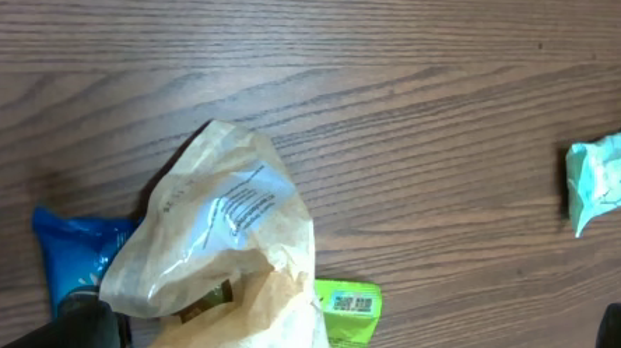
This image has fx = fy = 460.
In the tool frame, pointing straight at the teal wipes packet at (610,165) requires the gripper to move down.
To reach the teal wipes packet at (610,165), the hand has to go right.
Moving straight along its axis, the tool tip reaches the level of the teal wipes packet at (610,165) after 29.2 cm.
